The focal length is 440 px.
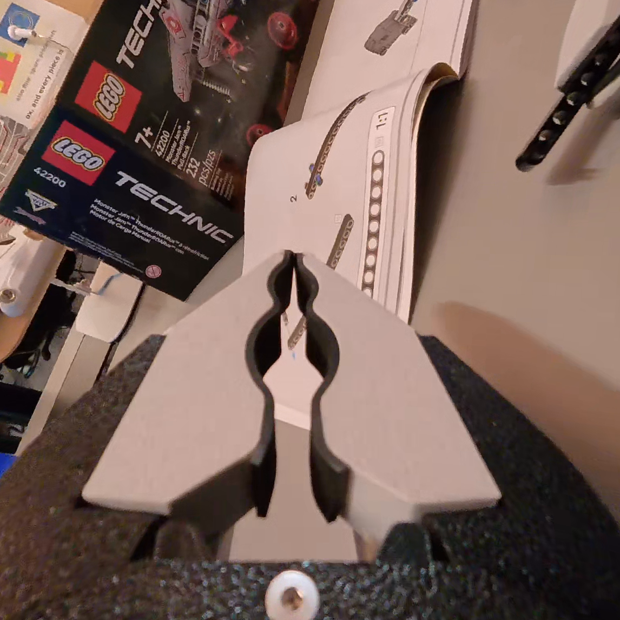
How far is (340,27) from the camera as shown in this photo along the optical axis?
32.6 centimetres

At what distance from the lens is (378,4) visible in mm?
301

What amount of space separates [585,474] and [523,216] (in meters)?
0.09

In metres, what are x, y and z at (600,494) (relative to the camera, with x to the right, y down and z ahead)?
(0.081, 0.051, 0.125)

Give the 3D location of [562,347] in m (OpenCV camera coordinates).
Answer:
(0.083, 0.012, 0.146)

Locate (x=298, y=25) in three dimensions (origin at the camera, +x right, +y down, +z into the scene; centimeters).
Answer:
(-0.9, -23.6, 35.5)

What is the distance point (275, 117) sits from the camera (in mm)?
333

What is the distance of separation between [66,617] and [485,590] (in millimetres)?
48

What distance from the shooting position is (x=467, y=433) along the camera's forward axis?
0.250 ft

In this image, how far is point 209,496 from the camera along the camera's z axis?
0.218ft

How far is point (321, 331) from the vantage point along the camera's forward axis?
0.10 m

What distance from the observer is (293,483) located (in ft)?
0.67

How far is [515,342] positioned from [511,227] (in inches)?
1.87

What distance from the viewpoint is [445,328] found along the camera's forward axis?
7.00 inches

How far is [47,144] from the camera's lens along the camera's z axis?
24.1 centimetres

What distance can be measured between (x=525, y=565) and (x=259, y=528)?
174 mm
